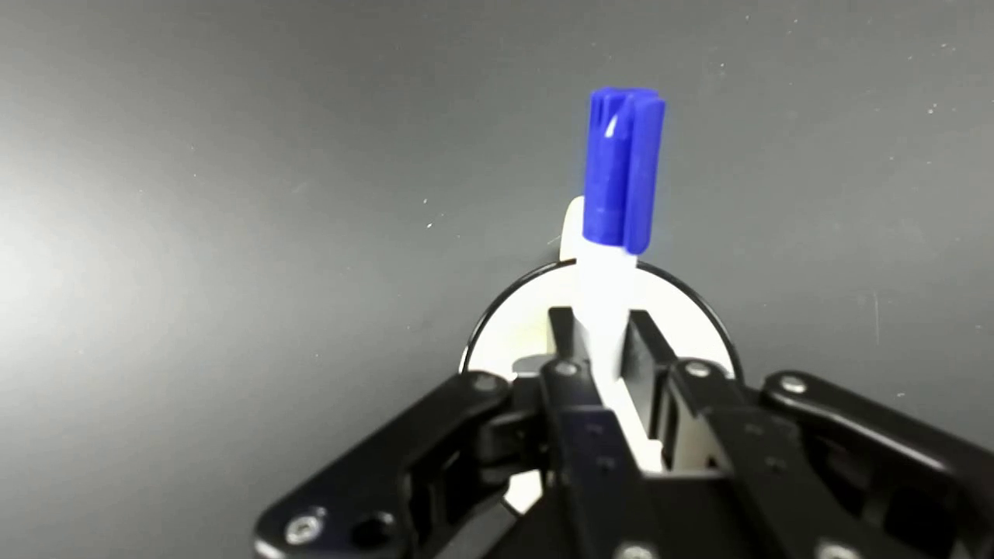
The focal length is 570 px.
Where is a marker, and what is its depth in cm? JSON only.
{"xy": [626, 109], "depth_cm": 13.3}
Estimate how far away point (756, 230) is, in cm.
28.6
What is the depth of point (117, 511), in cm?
26.7
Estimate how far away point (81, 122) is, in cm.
29.8
